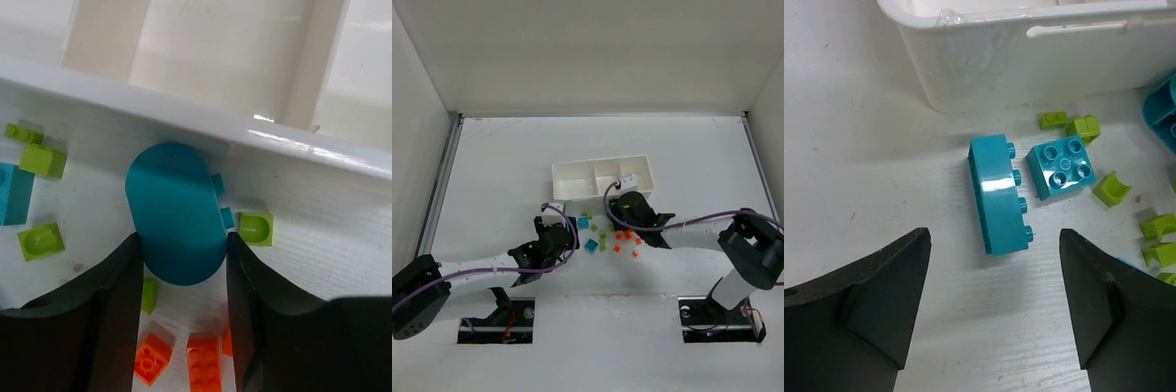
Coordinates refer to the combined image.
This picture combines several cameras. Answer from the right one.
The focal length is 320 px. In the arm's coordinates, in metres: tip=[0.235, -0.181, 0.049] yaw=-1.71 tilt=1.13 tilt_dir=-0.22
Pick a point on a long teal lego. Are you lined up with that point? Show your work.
Long teal lego: pixel (997, 194)
Going straight down, the gripper lands at: (995, 238)
Offset right in the picture ≈ 0.001 m
Offset up in the picture ≈ 0.023 m
Picture right, in the arm's axes = (cos(yaw), sin(yaw)) = (cos(-1.71), sin(-1.71)) = (-0.139, -0.990)
Picture up, in the arm's axes = (-sin(yaw), cos(yaw)) = (0.990, -0.139)
Move = offset right · picture right + offset up · picture up = 0.001 · (-0.139, -0.990) + 0.023 · (0.990, -0.139) = (0.023, -0.004) m
Target = tip + move = (0.235, -0.181) + (0.023, -0.004) = (0.258, -0.185) m
Distance to move = √(0.023² + (-0.004)²) = 0.023 m
Lined up (within 0.02 m)? 0.023 ≥ 0.02, so no
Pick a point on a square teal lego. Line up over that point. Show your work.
Square teal lego: pixel (1063, 167)
Going straight down, the gripper lands at: (995, 238)
Offset right in the picture ≈ 0.042 m
Offset up in the picture ≈ 0.044 m
Picture right, in the arm's axes = (cos(yaw), sin(yaw)) = (cos(-1.71), sin(-1.71)) = (-0.139, -0.990)
Picture up, in the arm's axes = (-sin(yaw), cos(yaw)) = (0.990, -0.139)
Move = offset right · picture right + offset up · picture up = 0.042 · (-0.139, -0.990) + 0.044 · (0.990, -0.139) = (0.038, -0.048) m
Target = tip + move = (0.235, -0.181) + (0.038, -0.048) = (0.273, -0.229) m
Distance to move = √(0.038² + (-0.048)²) = 0.061 m
Lined up to begin with (within 0.02 m)? 0.061 ≥ 0.02, so no
